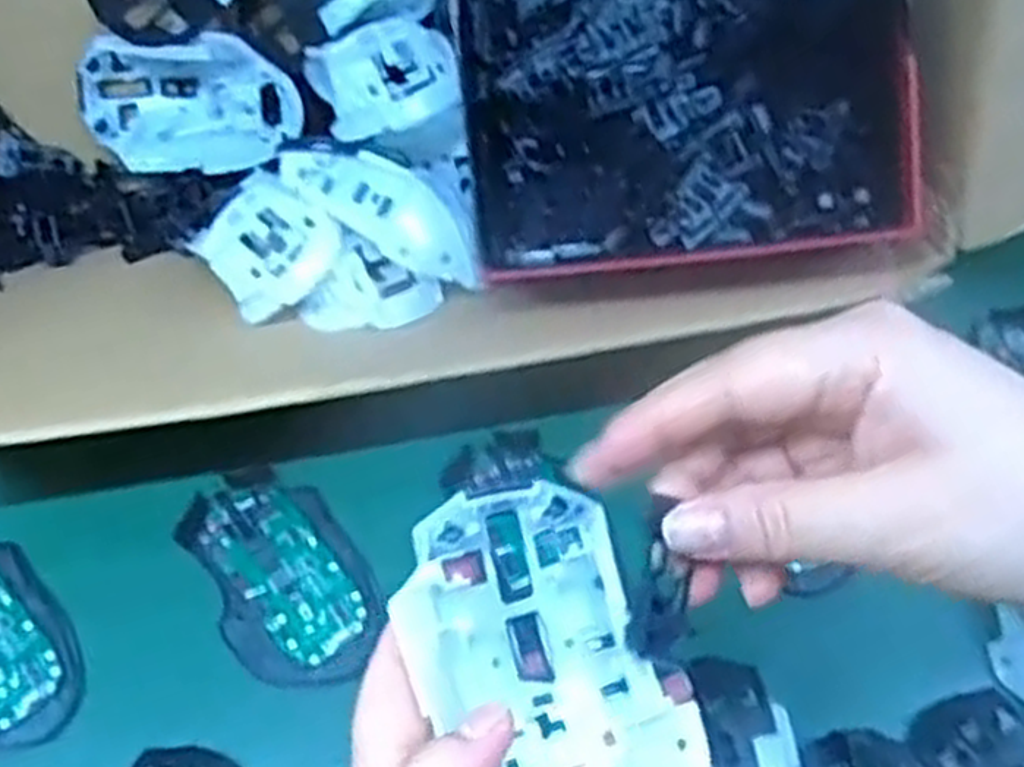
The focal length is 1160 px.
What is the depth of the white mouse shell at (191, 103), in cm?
59.8
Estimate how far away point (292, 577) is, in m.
0.555
